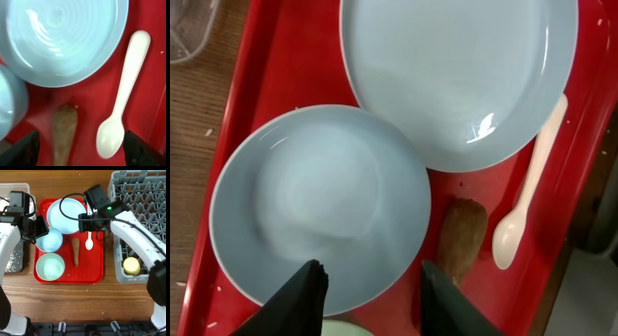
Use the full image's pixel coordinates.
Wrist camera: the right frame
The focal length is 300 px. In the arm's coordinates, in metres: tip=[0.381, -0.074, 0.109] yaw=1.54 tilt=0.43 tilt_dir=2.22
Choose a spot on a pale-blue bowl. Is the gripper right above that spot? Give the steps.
Pale-blue bowl: at (307, 205)
Going straight down, the gripper lands at: (312, 187)
Error right in the image: about -0.004 m
Error up in the image: about -0.011 m
Image right, in the arm's axes = (cos(yaw), sin(yaw)) = (cos(1.54), sin(1.54)) = (0.031, 1.000)
Image up, in the arm's axes = (-sin(yaw), cos(yaw)) = (-1.000, 0.031)
Move = error right * image right + error up * image up = -0.004 * (0.031, 1.000) + (-0.011) * (-1.000, 0.031) = (0.011, -0.004) m
Goal = tip + move = (0.381, -0.074) + (0.011, -0.004) = (0.392, -0.078) m
Length of the move = sqrt(0.011^2 + (-0.004)^2) = 0.012 m
Lined up (within 0.02 m)? 0.012 < 0.02, so yes
